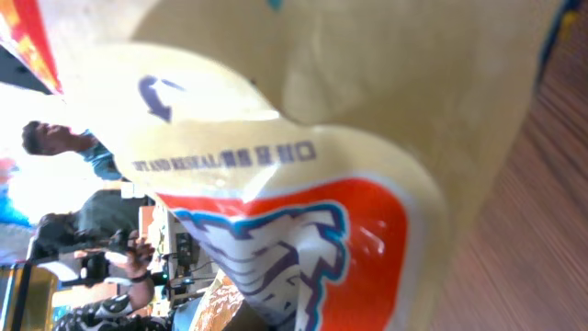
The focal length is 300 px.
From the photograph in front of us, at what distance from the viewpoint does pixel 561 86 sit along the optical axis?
0.177 metres

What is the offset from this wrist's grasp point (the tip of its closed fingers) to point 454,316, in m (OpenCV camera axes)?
(0.128, 0.084, 0.137)

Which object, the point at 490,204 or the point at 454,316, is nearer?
the point at 490,204

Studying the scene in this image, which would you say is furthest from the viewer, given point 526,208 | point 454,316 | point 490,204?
point 454,316

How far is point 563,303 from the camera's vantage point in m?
0.174

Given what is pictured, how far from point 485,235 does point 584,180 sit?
0.067m

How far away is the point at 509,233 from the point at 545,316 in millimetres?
51

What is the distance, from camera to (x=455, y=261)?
233 mm

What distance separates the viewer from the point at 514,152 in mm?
199

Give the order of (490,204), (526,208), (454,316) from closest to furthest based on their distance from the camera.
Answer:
(526,208)
(490,204)
(454,316)

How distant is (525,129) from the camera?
0.193 m

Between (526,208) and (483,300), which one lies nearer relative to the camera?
(526,208)

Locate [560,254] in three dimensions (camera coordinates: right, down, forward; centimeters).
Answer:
(16.0, 5.3, 17.6)

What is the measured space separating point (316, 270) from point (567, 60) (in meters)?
0.210

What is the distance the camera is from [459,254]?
229 millimetres

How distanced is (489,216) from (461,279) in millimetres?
55

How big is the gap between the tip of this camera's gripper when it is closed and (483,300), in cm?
19.3

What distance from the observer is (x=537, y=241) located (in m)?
0.186

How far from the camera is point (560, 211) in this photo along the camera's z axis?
0.578 feet

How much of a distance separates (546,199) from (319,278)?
0.623 feet

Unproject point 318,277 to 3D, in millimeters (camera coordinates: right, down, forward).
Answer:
(6, 26, 68)

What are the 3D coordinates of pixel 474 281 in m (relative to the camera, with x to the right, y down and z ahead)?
(0.136, 0.087, 0.219)

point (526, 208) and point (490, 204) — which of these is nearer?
point (526, 208)

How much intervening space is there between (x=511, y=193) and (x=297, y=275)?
0.645 feet

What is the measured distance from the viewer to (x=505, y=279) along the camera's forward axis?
0.201 meters
